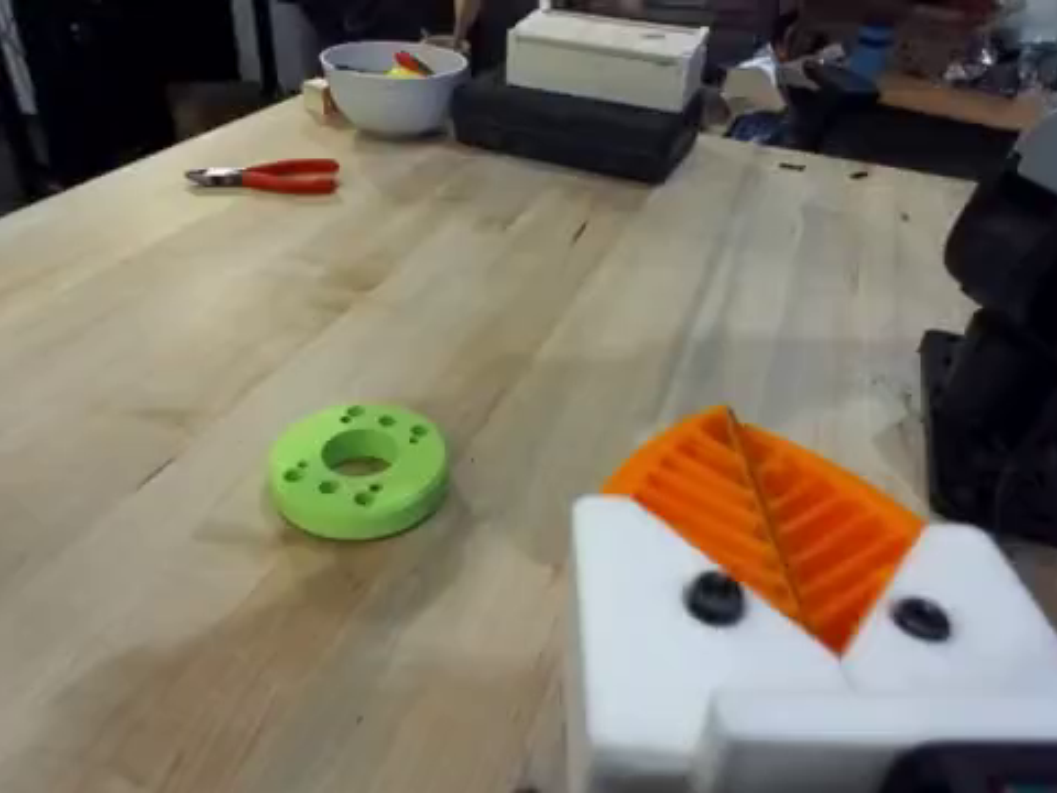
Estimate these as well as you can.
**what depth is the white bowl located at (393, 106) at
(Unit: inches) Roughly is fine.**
Estimated at 32 in.

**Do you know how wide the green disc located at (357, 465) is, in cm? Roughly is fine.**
Just about 8 cm.

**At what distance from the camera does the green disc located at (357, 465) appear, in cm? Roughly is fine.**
Looks like 42 cm.

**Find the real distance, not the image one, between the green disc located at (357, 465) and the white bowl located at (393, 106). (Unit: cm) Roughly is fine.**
I'd say 52 cm.

